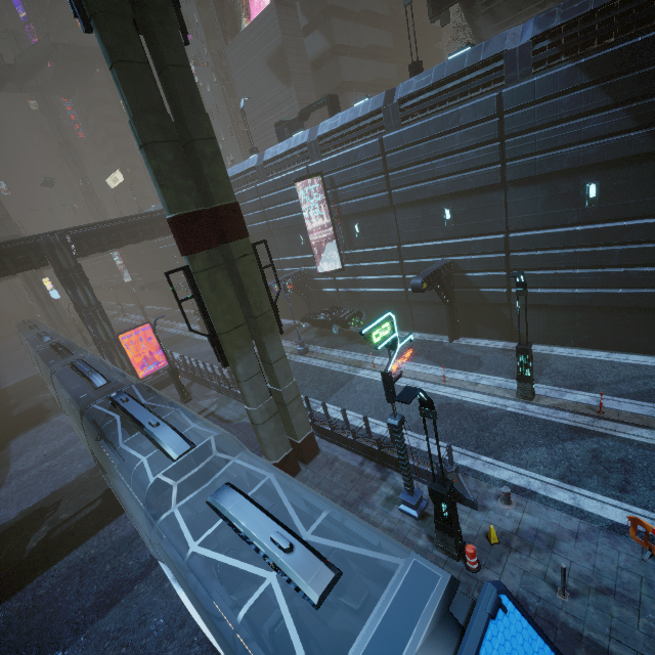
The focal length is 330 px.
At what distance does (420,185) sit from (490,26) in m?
10.2

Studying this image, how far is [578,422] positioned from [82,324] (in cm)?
6581

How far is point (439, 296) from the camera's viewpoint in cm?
1820

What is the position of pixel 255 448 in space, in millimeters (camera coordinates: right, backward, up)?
(-3334, -15133, -5604)

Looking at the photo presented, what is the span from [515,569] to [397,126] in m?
19.2

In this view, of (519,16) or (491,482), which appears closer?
(491,482)

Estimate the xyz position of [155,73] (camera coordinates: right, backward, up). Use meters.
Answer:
(-24.47, -46.47, 36.09)

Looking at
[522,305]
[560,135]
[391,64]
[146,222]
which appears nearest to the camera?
[560,135]

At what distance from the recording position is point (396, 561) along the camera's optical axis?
5.02 m

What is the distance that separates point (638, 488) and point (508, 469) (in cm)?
326

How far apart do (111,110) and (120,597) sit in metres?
83.8

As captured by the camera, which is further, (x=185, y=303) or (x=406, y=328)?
(x=185, y=303)

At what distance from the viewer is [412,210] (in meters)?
18.7

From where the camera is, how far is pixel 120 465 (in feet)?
29.3

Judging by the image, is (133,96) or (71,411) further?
(71,411)

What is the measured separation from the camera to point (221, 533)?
8172 millimetres

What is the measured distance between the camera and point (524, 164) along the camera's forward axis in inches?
560

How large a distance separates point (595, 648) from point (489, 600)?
5.48m

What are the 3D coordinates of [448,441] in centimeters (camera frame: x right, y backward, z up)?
(470, -1268, -442)

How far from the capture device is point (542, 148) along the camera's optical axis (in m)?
13.6

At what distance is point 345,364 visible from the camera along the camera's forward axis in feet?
67.1

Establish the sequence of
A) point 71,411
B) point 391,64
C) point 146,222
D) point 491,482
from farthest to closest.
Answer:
point 391,64, point 146,222, point 71,411, point 491,482

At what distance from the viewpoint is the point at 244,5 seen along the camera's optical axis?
146 ft
